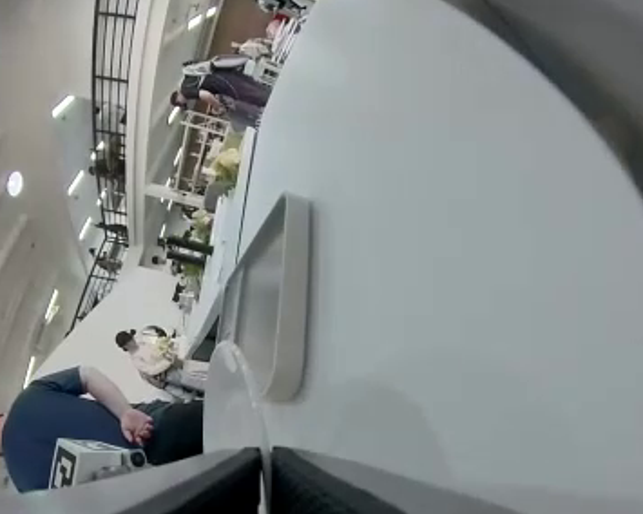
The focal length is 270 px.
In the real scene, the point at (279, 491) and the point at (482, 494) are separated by 3.4 inches, point to point.
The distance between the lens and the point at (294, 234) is 11.5 inches.
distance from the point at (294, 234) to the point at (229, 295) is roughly 11.7 inches
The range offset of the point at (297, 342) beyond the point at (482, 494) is 6.2 inches.
